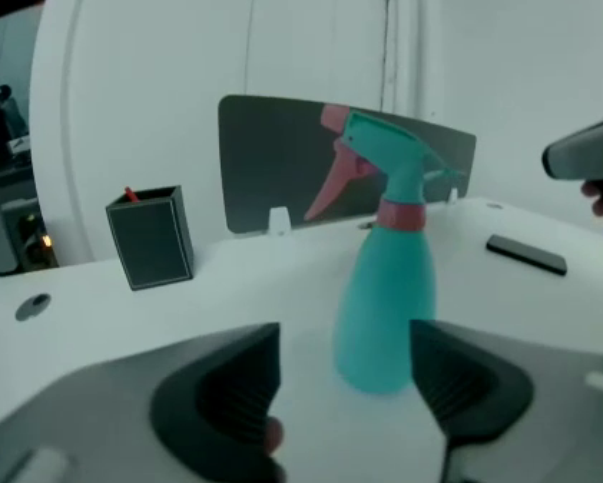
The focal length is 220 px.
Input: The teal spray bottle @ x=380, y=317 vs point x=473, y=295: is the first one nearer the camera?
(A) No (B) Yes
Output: B
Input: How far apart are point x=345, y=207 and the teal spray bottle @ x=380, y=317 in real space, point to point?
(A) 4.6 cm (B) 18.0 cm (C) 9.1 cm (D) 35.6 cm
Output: D
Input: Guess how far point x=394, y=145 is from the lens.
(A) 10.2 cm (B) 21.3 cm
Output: A
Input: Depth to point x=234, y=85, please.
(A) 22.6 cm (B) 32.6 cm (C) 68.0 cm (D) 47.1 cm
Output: D
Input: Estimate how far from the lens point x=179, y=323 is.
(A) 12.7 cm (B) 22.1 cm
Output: B
